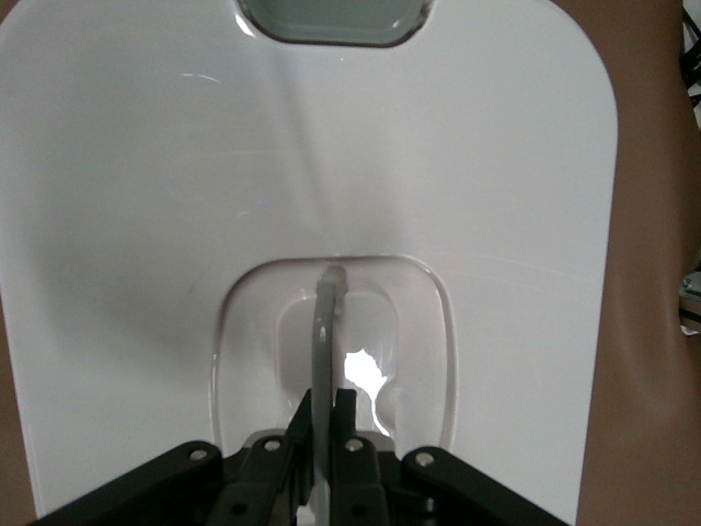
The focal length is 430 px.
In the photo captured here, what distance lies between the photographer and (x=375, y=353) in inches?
6.54

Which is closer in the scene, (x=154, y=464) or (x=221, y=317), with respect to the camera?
(x=154, y=464)

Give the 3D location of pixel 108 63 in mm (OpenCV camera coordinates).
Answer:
(-75, -63, 128)

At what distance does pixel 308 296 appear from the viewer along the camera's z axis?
0.516 ft

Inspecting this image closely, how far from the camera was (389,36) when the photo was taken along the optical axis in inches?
5.54

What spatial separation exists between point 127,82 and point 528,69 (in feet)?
0.44

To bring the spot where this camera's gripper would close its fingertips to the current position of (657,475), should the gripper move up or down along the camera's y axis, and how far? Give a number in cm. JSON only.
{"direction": "down", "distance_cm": 19.3}

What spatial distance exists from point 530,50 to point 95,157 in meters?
0.15

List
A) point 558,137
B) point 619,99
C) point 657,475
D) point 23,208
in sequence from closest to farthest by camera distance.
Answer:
point 23,208, point 558,137, point 619,99, point 657,475

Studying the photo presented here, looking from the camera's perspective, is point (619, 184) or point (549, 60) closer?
point (549, 60)

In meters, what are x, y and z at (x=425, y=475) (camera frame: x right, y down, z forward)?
(0.018, 0.051, 0.104)

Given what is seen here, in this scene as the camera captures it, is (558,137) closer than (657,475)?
Yes

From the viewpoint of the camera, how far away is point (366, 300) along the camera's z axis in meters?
0.16

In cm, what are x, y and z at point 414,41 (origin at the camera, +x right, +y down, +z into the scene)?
(2.0, -7.6, 14.2)

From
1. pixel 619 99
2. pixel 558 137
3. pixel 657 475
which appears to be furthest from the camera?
pixel 657 475

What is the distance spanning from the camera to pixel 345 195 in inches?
6.03

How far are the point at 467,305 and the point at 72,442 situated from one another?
0.15 metres

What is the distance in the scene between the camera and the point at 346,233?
0.16 metres

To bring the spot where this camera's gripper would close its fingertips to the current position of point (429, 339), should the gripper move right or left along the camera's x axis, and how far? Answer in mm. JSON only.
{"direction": "right", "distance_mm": 40}

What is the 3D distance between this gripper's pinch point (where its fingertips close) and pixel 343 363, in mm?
26

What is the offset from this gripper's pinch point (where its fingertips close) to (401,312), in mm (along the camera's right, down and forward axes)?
(29, -45, 2)

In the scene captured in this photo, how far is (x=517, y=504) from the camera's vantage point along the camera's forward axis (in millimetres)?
93

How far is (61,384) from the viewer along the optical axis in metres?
0.14

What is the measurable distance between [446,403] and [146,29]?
169 mm

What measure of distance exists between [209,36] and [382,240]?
8.8 centimetres

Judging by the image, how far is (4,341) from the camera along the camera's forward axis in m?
0.14

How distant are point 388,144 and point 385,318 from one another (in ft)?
0.21
